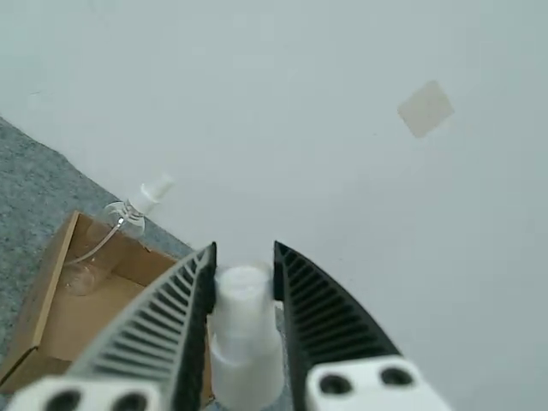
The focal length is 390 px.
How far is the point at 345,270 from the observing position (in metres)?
0.661

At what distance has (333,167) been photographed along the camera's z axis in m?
0.584

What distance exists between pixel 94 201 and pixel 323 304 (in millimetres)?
468

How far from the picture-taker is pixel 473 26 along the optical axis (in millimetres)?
534

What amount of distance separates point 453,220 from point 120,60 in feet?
1.813

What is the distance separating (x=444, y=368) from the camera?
0.774 m

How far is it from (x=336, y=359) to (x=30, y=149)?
50.7 centimetres

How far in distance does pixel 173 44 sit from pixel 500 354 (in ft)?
2.634

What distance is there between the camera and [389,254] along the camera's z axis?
0.657 m

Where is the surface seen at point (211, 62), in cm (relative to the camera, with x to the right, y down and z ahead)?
(-8.1, -18.8, 49.8)

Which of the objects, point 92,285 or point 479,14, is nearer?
point 92,285

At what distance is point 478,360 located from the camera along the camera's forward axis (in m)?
0.767

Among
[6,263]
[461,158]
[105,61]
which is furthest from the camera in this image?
[461,158]

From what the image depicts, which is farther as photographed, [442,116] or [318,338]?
[442,116]

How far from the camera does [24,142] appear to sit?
0.473 metres

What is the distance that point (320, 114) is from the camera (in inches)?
21.52

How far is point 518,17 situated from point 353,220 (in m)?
0.364

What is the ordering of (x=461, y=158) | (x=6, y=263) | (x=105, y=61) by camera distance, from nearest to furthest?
(x=6, y=263)
(x=105, y=61)
(x=461, y=158)

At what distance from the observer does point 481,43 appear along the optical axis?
0.543 meters

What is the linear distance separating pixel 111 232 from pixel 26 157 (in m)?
0.204

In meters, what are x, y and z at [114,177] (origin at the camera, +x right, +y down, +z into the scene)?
(-0.218, -0.043, 0.528)

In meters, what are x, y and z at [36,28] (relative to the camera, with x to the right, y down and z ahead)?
(-0.273, -0.208, 0.444)

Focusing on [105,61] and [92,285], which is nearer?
[92,285]
